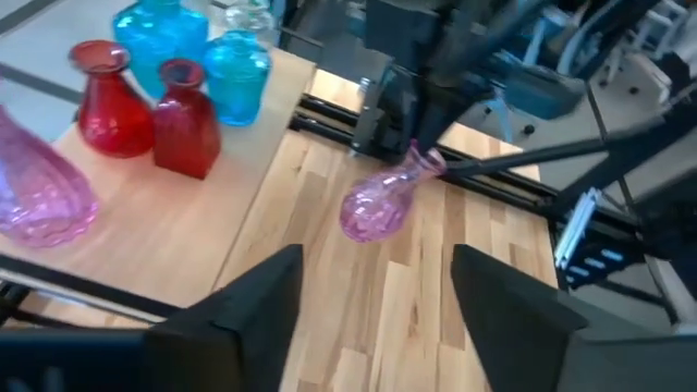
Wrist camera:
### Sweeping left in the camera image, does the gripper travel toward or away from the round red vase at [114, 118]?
toward

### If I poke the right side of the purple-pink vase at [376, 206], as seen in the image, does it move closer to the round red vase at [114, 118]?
yes

